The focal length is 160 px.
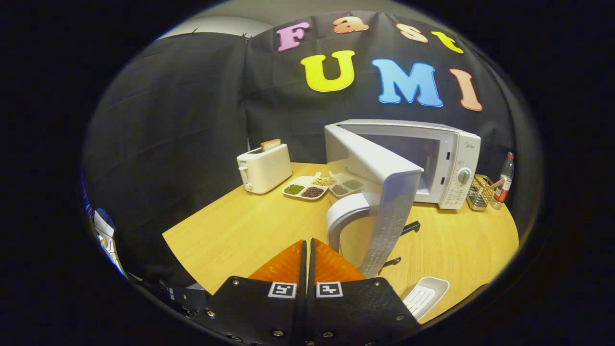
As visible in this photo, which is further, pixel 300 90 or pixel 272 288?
pixel 300 90

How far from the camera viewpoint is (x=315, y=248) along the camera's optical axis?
122 mm

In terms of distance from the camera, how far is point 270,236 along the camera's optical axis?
13.33 inches

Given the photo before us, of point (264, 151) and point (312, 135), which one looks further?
point (312, 135)

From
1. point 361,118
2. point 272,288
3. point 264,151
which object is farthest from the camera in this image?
point 361,118

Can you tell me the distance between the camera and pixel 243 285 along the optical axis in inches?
2.37

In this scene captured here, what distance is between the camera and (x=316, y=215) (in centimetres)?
41.1

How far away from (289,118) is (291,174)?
398 mm

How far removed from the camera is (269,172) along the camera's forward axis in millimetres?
554

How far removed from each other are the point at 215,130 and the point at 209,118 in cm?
9.9

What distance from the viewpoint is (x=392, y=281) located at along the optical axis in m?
0.18

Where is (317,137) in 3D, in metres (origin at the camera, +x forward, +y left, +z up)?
(0.826, -0.031, 0.258)

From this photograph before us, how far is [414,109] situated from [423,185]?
1.600ft

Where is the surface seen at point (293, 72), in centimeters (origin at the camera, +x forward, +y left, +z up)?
(70.6, 10.6, 71.2)

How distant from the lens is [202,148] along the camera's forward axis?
704 mm

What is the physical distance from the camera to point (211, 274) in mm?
211

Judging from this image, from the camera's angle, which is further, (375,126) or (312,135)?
(312,135)

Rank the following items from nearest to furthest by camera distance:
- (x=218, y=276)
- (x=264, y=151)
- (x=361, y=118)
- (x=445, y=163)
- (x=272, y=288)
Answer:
(x=272, y=288)
(x=218, y=276)
(x=445, y=163)
(x=264, y=151)
(x=361, y=118)

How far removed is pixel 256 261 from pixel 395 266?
10.50 inches

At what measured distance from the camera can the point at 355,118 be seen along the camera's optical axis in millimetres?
713

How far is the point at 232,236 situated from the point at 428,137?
1.772 feet

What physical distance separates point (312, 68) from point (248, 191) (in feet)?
2.63

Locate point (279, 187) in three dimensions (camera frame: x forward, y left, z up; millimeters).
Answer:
(601, 127, -35)
